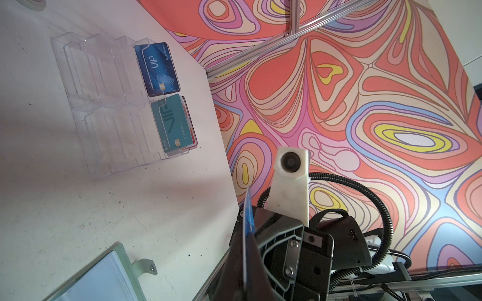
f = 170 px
- Would a gripper nudging the dark blue credit card near x=158, y=69 straight to the image's closest side edge push it right or left?
= left
- For a grab at the centre of this view, which way should the robot correct to get the sage-green card holder near x=99, y=278, left or right?
= left
- Rotating the image by a half turn, which half holds the dark blue credit card near x=158, y=69, left or right?
= right
